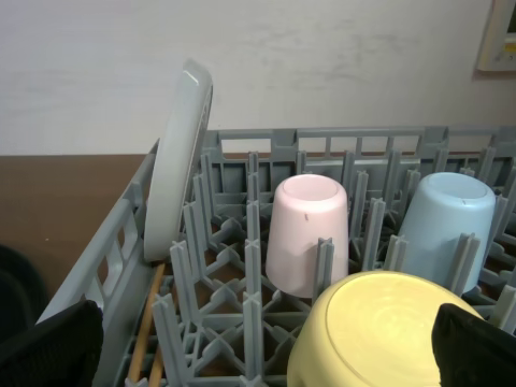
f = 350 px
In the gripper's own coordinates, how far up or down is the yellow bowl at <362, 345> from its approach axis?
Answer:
down: 6.9 cm
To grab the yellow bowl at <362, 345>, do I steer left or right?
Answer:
right
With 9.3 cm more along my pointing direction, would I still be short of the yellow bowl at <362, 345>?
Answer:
no
